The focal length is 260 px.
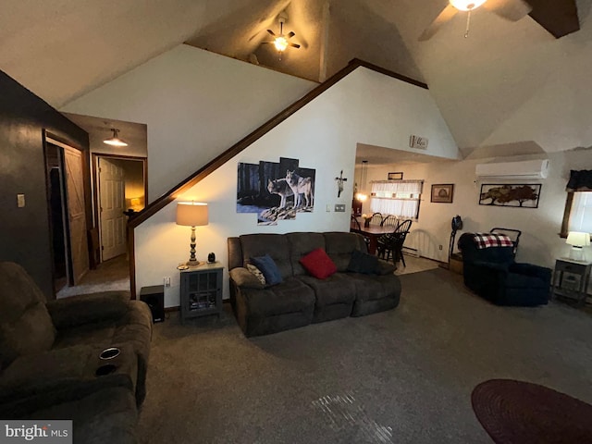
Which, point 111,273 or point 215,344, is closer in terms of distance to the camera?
point 215,344

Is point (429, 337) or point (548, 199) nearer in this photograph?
point (429, 337)

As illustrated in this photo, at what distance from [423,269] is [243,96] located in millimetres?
4746

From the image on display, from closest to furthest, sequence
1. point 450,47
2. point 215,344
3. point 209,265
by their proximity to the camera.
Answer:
point 215,344 < point 209,265 < point 450,47

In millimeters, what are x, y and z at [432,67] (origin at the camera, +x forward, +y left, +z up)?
(4219, -2198, 2496)

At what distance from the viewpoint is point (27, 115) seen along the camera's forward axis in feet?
7.92

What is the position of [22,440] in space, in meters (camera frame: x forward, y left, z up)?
(1.06, 1.11, -0.89)

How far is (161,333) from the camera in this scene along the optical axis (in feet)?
8.80

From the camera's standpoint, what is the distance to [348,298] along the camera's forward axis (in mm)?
3092

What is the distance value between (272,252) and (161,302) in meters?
1.36

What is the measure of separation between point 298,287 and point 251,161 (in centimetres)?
168

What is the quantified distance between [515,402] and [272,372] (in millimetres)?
1867

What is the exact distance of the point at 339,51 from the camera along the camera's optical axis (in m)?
5.53

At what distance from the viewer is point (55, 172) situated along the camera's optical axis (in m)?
3.72

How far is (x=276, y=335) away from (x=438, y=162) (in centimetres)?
541

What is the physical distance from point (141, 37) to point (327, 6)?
318 cm

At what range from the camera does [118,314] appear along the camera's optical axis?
6.61ft

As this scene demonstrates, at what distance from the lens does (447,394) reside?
2.03 metres

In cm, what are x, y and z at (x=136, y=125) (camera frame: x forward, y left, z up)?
(358, 218, 132)

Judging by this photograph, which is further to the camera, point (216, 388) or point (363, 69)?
point (363, 69)

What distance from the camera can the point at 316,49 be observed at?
18.0 ft

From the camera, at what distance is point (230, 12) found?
11.3 ft

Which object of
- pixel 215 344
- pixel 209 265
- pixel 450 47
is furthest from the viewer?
pixel 450 47
